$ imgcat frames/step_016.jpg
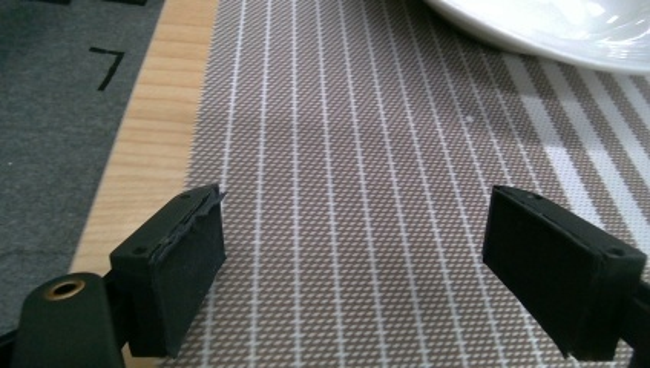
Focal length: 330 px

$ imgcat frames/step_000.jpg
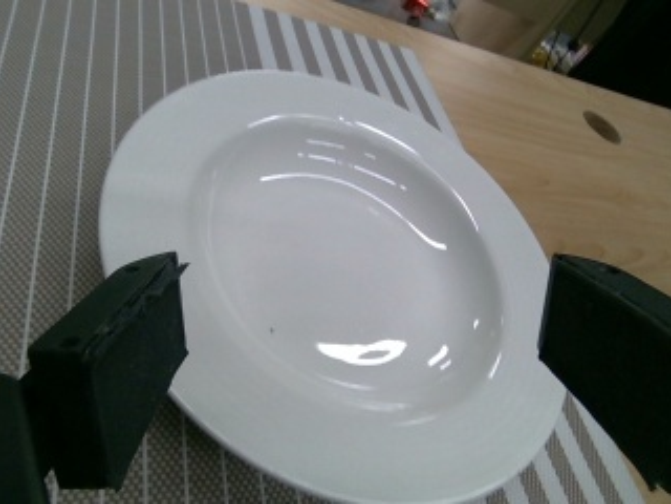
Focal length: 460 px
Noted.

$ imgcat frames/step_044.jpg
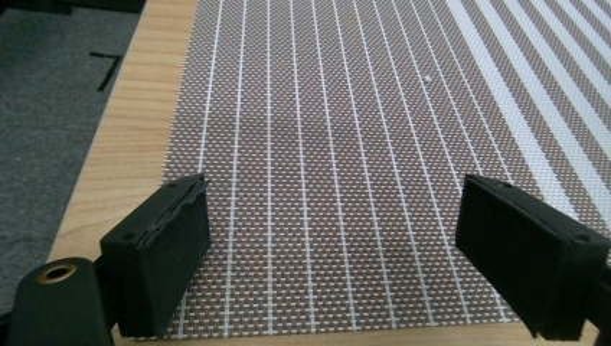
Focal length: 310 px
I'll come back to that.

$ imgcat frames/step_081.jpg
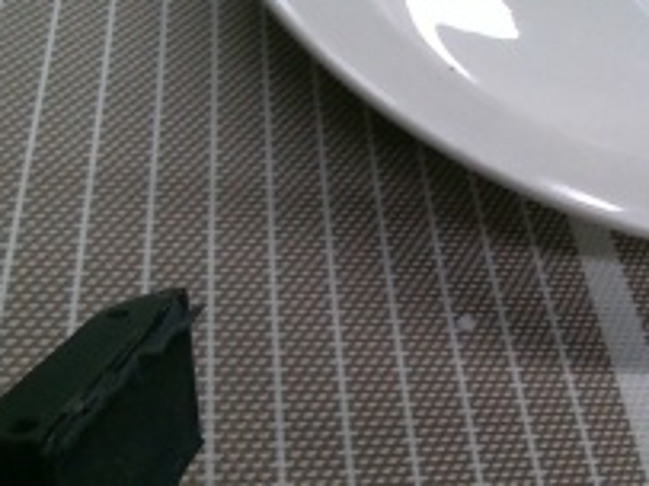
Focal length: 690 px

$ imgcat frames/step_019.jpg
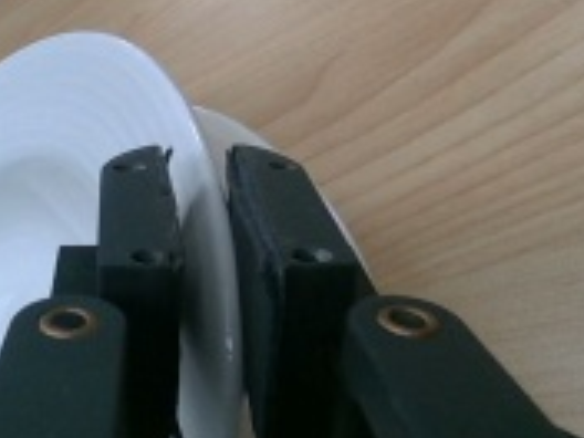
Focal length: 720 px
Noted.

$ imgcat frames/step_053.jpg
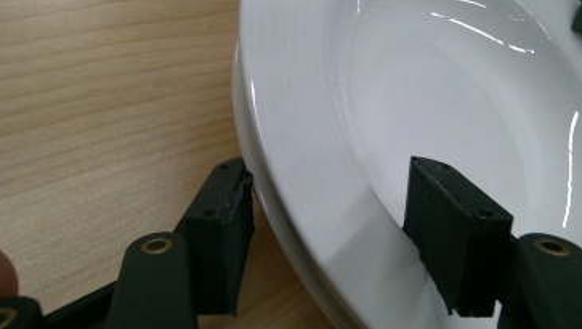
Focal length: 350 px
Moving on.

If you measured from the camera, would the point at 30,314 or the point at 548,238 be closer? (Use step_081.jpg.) The point at 30,314
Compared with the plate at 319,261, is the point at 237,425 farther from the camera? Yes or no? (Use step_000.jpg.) No
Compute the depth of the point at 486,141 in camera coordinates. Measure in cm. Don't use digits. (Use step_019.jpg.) Eighteen centimetres
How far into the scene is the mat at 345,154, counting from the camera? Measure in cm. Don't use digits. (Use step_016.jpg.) Thirteen centimetres
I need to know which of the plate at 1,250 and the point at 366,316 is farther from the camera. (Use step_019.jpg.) The plate at 1,250
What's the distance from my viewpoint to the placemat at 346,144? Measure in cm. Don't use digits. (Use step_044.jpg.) Thirteen centimetres
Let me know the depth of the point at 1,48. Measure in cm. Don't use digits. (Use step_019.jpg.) Forty-three centimetres
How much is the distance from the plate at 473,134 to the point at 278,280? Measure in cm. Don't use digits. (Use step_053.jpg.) Twelve centimetres
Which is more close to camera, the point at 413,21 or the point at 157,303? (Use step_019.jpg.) The point at 157,303
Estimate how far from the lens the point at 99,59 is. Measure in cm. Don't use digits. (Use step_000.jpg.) Twenty-four centimetres
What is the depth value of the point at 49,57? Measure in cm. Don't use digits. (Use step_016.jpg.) Ninety-six centimetres
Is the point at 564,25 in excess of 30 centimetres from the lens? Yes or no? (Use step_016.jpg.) No
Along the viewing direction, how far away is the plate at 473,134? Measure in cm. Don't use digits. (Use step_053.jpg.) Seventeen centimetres
